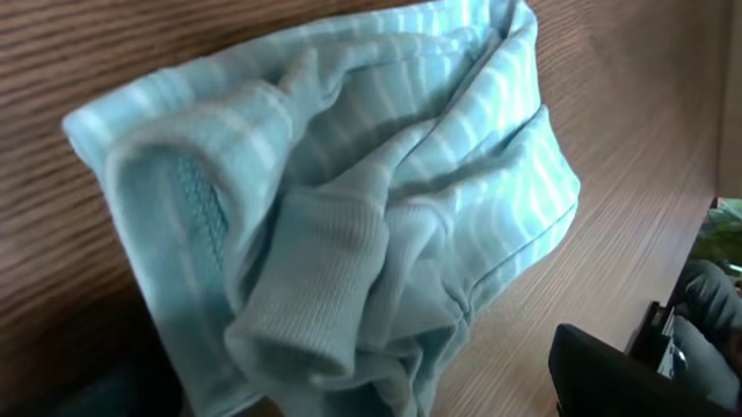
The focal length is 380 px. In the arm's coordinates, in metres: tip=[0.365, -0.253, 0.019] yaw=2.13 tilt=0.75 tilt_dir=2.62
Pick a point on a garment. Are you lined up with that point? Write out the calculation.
Garment: pixel (341, 184)
Where the gripper would land if it went straight down: (368, 342)
Offset right in the image ≈ -0.007 m
Offset up in the image ≈ 0.040 m
Image right, in the arm's axes = (cos(yaw), sin(yaw)) = (cos(2.13), sin(2.13)) = (-0.531, 0.848)
Image up, in the arm's axes = (-sin(yaw), cos(yaw)) = (-0.848, -0.531)
Move = offset right · image right + offset up · image up = -0.007 · (-0.531, 0.848) + 0.040 · (-0.848, -0.531) = (-0.030, -0.027) m
New position = tip + move = (0.365, -0.253) + (-0.030, -0.027) = (0.335, -0.280) m
Distance to move = √((-0.030)² + (-0.027)²) = 0.040 m
Lined up (within 0.02 m)? 0.040 ≥ 0.02, so no
